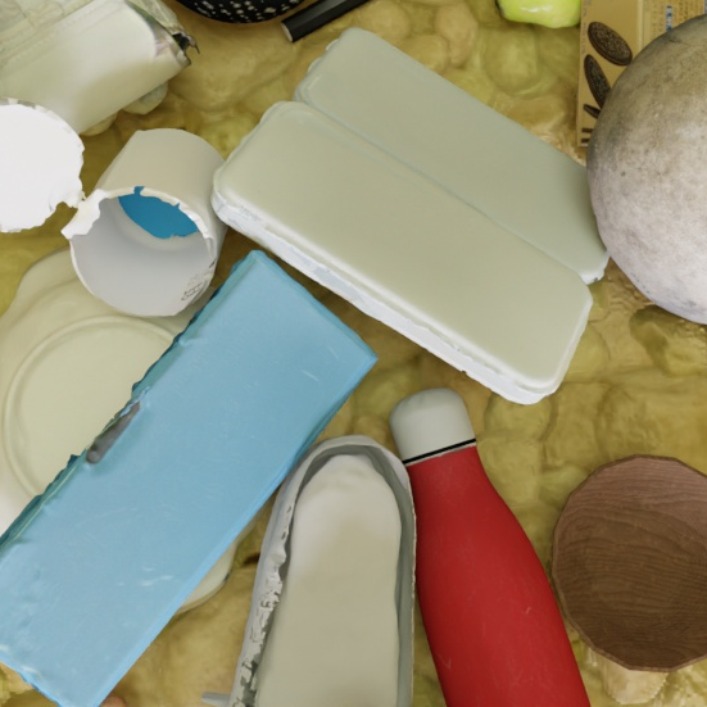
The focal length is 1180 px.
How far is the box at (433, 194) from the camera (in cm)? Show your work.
Edges: (259, 119), (586, 325)
Real span ≈ 21.3 cm
Apparent span = √((586 − 259)² + (325 − 119)²) = 386 px
Distance = focal length × real span ÷ apparent span = 1180 × 21.3 ÷ 386 = 65.1 cm
